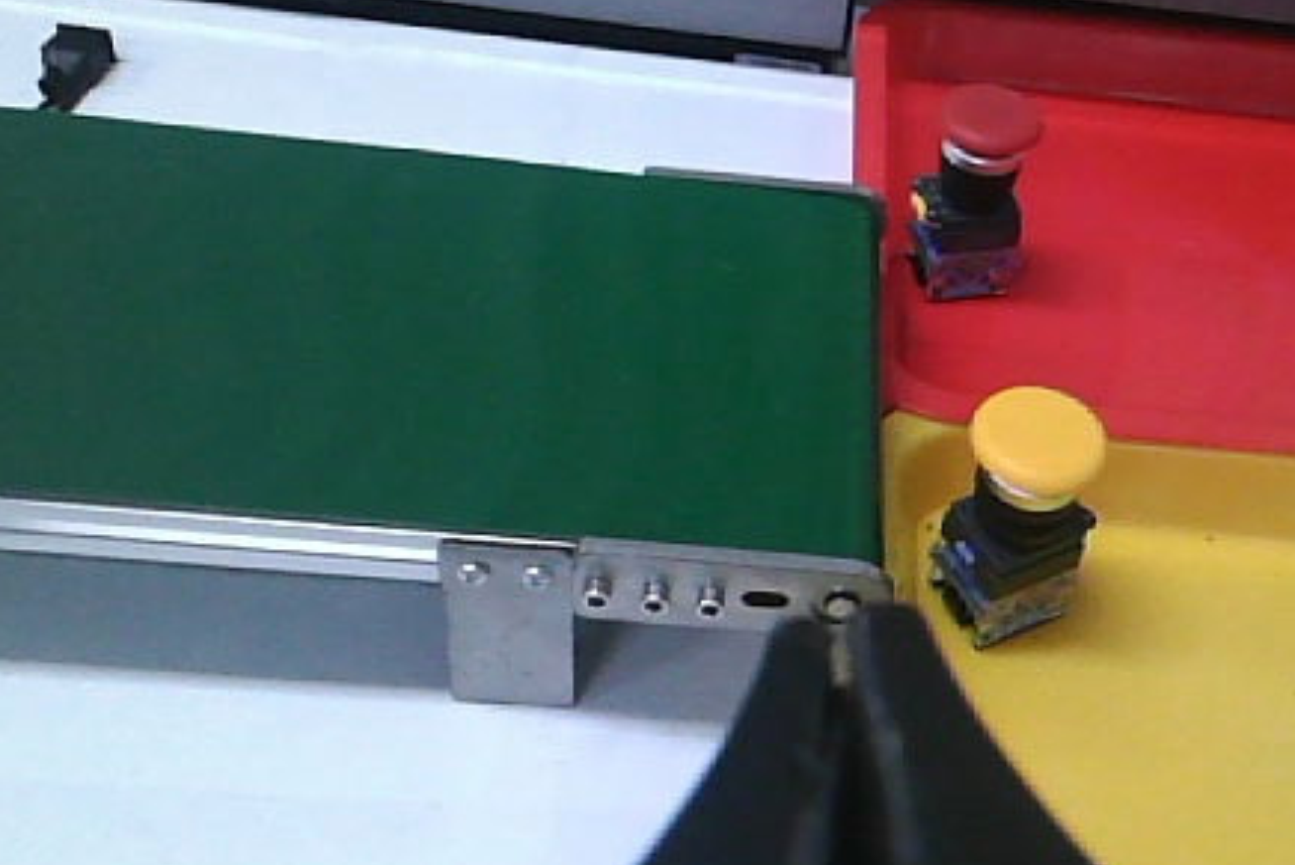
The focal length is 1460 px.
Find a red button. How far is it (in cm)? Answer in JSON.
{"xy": [996, 123], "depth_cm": 50.2}
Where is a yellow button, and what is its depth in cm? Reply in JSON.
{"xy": [1035, 435], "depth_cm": 39.8}
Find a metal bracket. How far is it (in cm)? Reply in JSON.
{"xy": [512, 593], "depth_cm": 37.1}
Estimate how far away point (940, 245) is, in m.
0.53
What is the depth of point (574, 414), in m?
0.40
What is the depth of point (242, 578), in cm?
42.7
